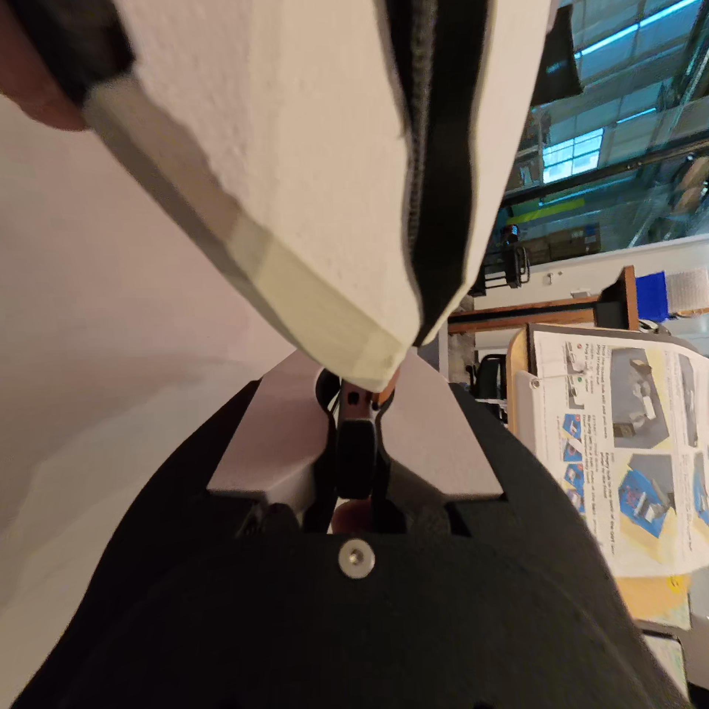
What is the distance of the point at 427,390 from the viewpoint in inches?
3.61

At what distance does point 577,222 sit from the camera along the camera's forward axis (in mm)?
4549

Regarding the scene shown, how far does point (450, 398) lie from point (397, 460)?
0.095 feet

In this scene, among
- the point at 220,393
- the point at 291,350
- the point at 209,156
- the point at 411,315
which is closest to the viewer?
the point at 209,156

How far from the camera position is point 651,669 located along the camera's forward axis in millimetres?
42

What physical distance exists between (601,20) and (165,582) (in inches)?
267.90

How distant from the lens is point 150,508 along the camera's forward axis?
60 mm

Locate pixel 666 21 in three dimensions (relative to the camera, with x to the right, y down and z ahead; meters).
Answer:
(4.078, -4.353, 3.890)

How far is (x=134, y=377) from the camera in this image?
0.548 ft

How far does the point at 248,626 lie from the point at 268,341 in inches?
8.63

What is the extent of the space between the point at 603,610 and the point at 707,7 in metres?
7.07

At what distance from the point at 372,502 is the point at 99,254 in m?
0.18

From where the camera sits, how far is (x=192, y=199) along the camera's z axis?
0.03 meters

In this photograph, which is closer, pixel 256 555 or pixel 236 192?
pixel 236 192

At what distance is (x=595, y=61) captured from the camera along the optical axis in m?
4.31

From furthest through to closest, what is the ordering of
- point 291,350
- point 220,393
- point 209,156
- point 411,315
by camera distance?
point 291,350 → point 220,393 → point 411,315 → point 209,156

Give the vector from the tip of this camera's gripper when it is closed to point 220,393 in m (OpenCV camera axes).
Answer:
(-0.095, 0.042, 0.057)

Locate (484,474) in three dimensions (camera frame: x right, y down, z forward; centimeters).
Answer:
(3.0, 2.7, 6.8)

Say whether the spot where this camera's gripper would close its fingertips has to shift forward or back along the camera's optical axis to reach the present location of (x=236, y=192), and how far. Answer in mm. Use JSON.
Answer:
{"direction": "back", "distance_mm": 128}

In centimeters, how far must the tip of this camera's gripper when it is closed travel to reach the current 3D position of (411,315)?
10.7

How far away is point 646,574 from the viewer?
0.35 m

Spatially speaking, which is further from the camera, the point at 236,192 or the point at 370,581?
the point at 370,581

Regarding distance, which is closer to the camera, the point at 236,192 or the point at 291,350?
the point at 236,192

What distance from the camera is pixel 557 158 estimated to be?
4.42m

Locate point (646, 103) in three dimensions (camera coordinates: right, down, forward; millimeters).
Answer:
(4159, -3571, 4233)

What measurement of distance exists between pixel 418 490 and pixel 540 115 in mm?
6140

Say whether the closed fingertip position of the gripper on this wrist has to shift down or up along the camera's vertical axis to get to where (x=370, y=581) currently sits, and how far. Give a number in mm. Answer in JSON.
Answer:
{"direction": "down", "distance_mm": 51}
